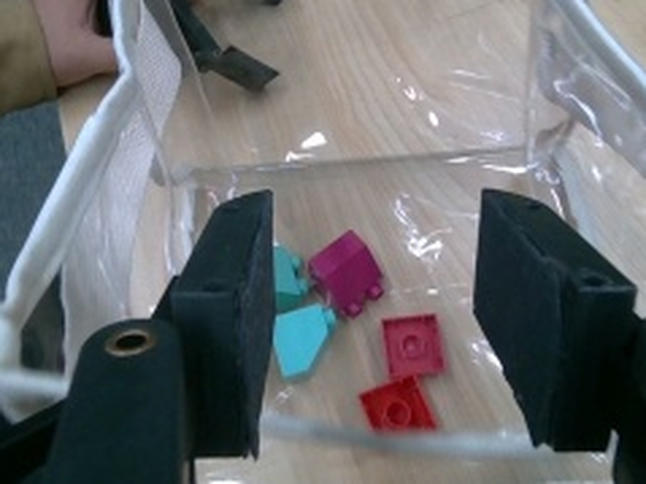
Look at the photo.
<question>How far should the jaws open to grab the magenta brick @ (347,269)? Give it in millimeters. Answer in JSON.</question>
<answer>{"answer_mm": 37}</answer>
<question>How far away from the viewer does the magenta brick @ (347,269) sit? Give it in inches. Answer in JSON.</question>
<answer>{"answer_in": 12.5}</answer>
